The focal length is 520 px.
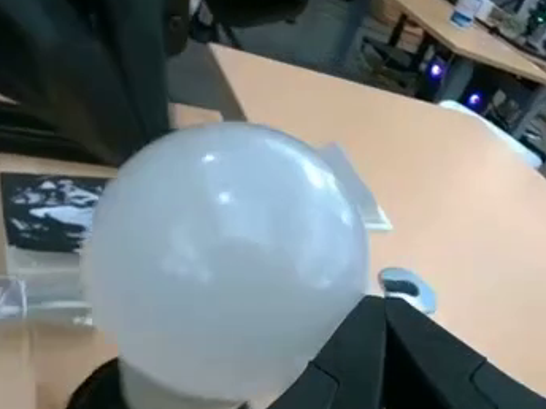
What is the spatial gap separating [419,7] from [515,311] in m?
2.369

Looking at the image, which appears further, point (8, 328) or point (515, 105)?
point (515, 105)

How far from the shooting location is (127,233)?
0.120 meters

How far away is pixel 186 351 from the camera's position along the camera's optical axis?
0.387 ft

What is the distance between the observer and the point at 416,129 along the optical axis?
1058 millimetres

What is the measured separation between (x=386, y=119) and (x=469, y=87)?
1.991 meters

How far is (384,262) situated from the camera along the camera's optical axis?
0.617 m

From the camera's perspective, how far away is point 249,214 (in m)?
0.116

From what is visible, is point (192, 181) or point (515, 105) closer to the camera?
point (192, 181)

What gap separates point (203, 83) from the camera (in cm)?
87.0

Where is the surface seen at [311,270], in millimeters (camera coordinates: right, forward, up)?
(9, 116, -15)

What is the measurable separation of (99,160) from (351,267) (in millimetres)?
507

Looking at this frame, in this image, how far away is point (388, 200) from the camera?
0.751m

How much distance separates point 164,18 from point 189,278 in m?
0.072

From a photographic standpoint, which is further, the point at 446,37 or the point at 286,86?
the point at 446,37

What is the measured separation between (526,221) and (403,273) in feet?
1.308

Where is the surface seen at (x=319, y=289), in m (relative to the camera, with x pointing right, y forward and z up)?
(0.011, 0.117, -0.019)

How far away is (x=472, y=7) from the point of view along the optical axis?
2.467 meters

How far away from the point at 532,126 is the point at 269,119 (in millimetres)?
3070

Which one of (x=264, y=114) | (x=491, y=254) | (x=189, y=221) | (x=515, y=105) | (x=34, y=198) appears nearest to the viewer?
(x=189, y=221)

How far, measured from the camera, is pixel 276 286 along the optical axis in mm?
114

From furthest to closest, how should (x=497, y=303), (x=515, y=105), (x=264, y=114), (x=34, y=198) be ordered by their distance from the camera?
(x=515, y=105), (x=264, y=114), (x=497, y=303), (x=34, y=198)

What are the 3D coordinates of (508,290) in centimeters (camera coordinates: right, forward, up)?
(31.8, 65.7, -11.6)
